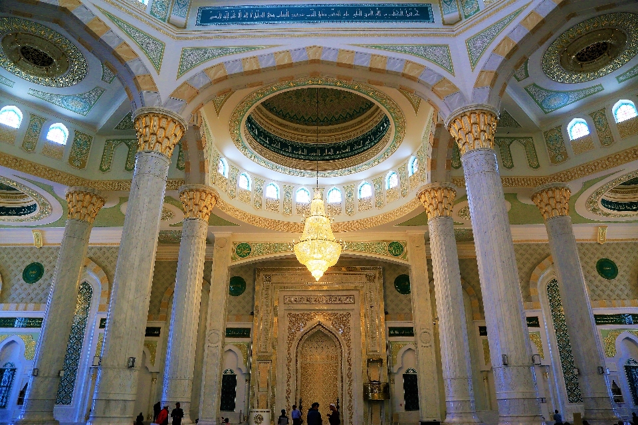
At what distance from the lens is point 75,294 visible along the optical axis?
323 inches

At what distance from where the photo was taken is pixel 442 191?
8.72 meters

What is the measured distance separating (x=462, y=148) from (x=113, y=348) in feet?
16.5

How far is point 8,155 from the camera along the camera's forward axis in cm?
803

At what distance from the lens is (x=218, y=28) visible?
7090mm

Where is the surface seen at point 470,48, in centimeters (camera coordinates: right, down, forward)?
(225, -244, 664)

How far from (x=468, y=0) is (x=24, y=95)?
25.8 ft

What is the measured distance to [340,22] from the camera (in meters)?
7.11

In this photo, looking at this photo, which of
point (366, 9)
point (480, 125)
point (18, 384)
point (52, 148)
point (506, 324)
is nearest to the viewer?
point (506, 324)

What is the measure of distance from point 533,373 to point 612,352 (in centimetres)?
817

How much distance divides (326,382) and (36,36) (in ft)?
33.0

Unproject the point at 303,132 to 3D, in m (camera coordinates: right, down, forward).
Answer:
(-0.44, -2.24, 12.52)

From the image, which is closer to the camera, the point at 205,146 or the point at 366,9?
the point at 366,9

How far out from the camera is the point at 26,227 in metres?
12.0

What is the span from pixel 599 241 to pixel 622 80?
5.77m

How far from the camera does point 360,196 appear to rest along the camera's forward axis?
1166 centimetres

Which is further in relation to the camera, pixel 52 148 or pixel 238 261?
pixel 238 261

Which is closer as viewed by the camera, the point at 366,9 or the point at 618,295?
the point at 366,9

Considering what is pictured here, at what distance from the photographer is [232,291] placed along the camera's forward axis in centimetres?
1250

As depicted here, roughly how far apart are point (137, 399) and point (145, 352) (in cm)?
118

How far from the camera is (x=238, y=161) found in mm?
10805

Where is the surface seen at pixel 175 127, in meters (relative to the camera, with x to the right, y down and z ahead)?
(-2.01, -1.18, 6.24)

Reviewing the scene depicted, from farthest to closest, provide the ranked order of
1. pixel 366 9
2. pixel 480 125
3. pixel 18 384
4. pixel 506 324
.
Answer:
1. pixel 18 384
2. pixel 366 9
3. pixel 480 125
4. pixel 506 324
